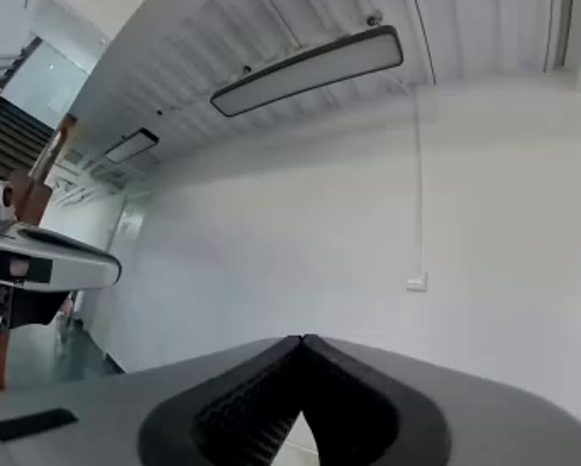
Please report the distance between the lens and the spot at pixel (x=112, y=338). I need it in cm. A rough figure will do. Approximately 251 centimeters
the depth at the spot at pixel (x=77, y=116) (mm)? Approximately 2200 millimeters
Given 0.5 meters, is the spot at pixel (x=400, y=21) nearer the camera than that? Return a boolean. False
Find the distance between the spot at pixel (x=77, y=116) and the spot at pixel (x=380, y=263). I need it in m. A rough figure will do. Approximately 3.27 meters
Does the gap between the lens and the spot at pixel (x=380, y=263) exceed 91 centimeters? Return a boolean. True
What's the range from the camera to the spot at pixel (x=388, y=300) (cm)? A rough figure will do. Approximately 112 centimeters
